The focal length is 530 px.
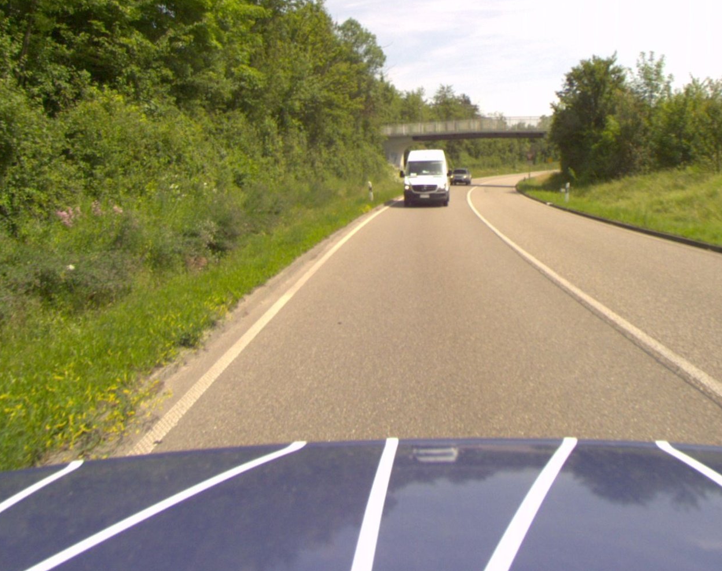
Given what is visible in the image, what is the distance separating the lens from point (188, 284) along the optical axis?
872 centimetres

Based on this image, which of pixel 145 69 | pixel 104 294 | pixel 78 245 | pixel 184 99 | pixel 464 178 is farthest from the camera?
pixel 464 178

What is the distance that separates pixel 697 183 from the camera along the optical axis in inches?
751

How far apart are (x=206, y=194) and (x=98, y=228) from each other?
320 centimetres

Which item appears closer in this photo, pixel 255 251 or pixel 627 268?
pixel 627 268

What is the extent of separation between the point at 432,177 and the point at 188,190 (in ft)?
44.4

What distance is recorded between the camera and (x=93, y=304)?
6510 millimetres

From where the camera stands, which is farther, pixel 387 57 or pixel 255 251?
pixel 387 57

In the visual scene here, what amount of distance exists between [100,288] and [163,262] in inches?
78.3

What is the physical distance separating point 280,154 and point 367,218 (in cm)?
576

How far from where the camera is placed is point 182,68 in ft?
47.6

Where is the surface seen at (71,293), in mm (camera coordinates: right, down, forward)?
(-3372, 33, 6560)

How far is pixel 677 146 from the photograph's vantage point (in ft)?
78.5

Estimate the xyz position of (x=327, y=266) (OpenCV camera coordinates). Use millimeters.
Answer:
(-575, -384, 9639)

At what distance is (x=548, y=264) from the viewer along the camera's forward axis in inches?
358

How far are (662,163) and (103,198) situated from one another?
78.6 ft

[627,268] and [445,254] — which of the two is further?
[445,254]

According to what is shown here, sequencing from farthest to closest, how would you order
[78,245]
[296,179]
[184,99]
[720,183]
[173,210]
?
[296,179] > [720,183] > [184,99] > [173,210] > [78,245]

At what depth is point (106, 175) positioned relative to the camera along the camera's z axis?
10.1 m

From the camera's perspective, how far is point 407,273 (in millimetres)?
8707

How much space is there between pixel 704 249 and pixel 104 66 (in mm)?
13667

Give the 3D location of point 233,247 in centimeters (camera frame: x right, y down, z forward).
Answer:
(-250, -81, 1069)

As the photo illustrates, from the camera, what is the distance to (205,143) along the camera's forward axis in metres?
14.5
